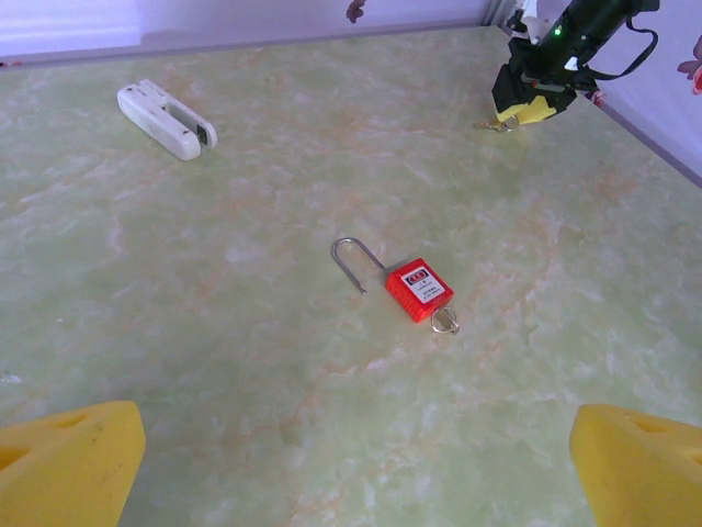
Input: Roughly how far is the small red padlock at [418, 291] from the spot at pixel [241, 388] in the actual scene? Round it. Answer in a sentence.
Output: The estimated distance from the spot at pixel [241, 388] to the small red padlock at [418, 291] is 16 centimetres.
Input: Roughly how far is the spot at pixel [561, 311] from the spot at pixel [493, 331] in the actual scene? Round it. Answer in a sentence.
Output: The estimated distance from the spot at pixel [493, 331] to the spot at pixel [561, 311] is 8 centimetres.
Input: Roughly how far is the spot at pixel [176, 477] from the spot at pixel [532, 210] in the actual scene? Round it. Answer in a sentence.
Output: The estimated distance from the spot at pixel [532, 210] to the spot at pixel [176, 477] is 43 centimetres.
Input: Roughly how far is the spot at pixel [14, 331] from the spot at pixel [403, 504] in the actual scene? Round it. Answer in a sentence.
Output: The estimated distance from the spot at pixel [403, 504] to the spot at pixel [14, 331] is 29 centimetres.
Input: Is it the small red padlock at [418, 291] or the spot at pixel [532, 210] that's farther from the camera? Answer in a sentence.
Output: As for the small red padlock at [418, 291] and the spot at pixel [532, 210], the farther away is the spot at pixel [532, 210].
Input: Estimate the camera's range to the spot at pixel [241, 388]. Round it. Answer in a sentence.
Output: In camera coordinates, the spot at pixel [241, 388] has a depth of 30 centimetres.
